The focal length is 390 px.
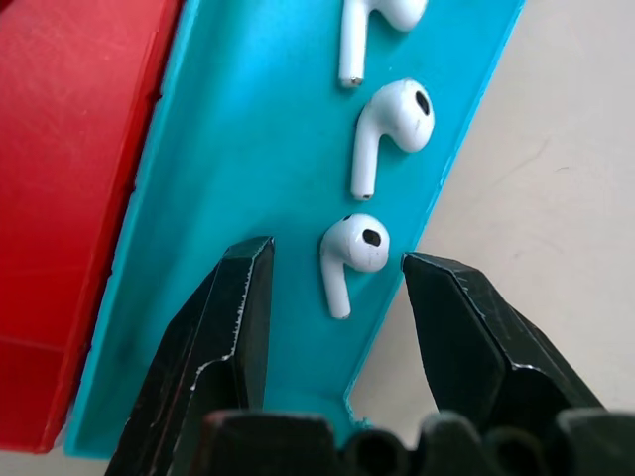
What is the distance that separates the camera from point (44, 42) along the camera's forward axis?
0.081m

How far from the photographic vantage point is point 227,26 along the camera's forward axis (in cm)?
8.8

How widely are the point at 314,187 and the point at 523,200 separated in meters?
0.063

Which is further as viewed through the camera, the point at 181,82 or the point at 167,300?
the point at 167,300

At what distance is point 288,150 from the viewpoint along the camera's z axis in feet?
0.324

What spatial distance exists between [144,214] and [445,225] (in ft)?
0.255

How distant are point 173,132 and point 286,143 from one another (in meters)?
0.029

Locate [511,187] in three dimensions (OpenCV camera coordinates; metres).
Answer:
(0.058, -0.014, 0.113)

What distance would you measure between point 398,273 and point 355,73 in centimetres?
5.4

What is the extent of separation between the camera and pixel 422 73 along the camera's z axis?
100 mm

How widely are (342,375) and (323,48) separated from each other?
0.290 ft

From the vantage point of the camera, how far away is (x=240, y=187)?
0.097 m

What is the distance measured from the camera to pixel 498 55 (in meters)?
0.102

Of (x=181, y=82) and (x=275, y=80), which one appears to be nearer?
(x=181, y=82)

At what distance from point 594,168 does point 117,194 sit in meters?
0.132

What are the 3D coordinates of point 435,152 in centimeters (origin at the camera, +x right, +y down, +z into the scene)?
(3.3, -2.3, 10.5)

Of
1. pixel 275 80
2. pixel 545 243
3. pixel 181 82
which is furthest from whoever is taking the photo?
pixel 545 243

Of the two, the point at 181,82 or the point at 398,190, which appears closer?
the point at 181,82

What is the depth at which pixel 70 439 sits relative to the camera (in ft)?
0.251

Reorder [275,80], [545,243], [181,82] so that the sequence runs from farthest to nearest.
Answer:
[545,243] > [275,80] > [181,82]

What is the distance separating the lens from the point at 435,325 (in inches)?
3.38

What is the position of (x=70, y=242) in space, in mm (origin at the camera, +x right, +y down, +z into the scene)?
(-57, 1, 91)

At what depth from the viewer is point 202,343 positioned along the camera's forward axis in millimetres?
62
